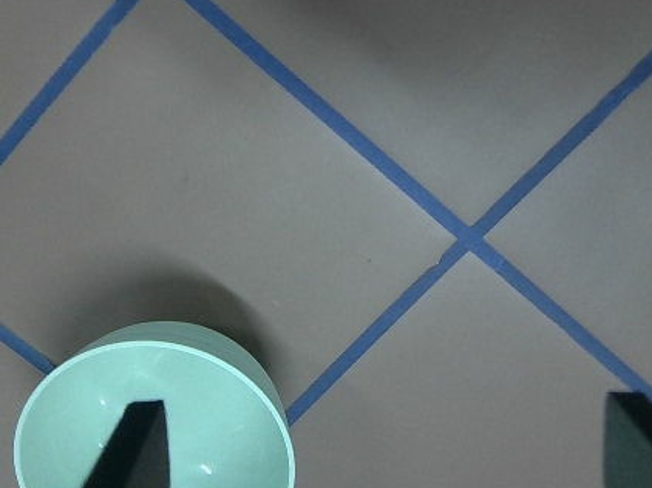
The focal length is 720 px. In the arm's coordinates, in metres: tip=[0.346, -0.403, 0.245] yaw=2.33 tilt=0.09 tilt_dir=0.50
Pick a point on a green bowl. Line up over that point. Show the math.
Green bowl: pixel (226, 422)
Going straight down, the gripper lands at: (360, 166)
Error right in the image ≈ -0.082 m
Error up in the image ≈ -0.152 m
Image right, in the arm's axes = (cos(yaw), sin(yaw)) = (cos(2.33), sin(2.33)) = (-0.688, 0.725)
Image up, in the arm's axes = (-sin(yaw), cos(yaw)) = (-0.725, -0.688)
Move = error right × image right + error up × image up = -0.082 × (-0.688, 0.725) + (-0.152) × (-0.725, -0.688) = (0.167, 0.045) m
Goal = tip + move = (0.346, -0.403) + (0.167, 0.045) = (0.513, -0.358) m
Distance to move = √(0.167² + 0.045²) = 0.173 m
Already lined up (within 0.02 m)? 0.173 ≥ 0.02, so no
